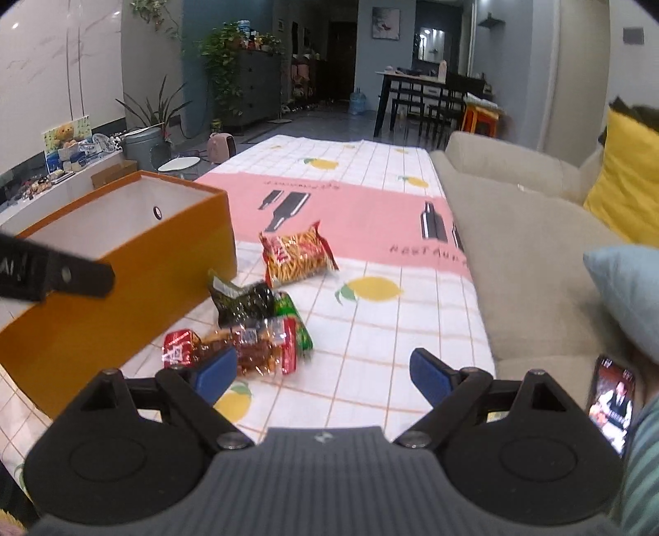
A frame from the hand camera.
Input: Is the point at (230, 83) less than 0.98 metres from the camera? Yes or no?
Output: No.
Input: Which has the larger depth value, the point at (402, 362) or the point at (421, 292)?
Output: The point at (421, 292).
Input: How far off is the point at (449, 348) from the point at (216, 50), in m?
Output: 2.78 metres.
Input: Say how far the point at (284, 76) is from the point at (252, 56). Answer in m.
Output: 1.21 metres.
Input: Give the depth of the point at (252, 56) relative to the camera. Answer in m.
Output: 2.31 metres.
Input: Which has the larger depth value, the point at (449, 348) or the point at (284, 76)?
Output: The point at (284, 76).
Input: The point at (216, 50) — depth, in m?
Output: 1.91 metres.
